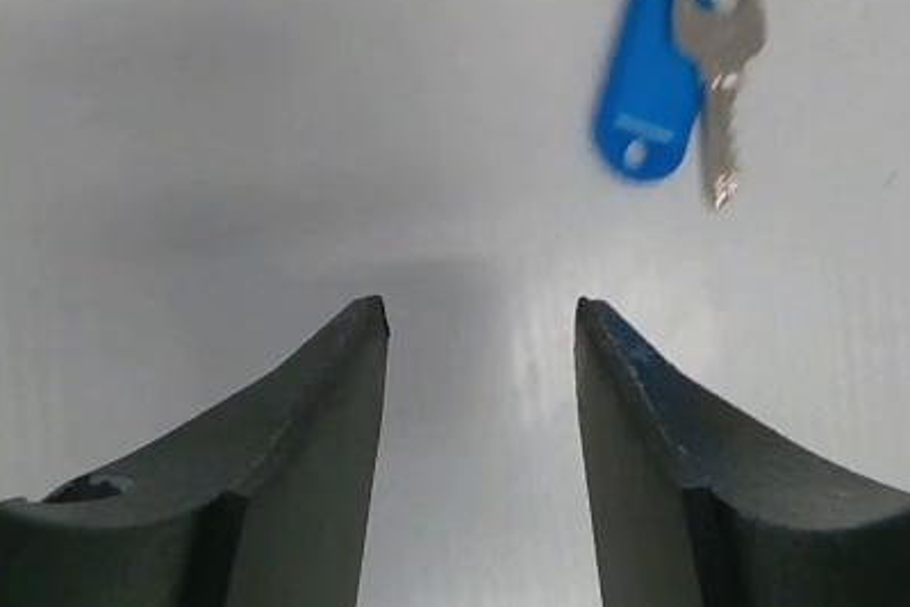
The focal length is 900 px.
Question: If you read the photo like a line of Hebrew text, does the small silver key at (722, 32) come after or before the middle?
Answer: Before.

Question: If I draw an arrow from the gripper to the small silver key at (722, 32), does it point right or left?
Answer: Right.

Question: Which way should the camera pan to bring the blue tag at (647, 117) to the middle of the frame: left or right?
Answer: Right.

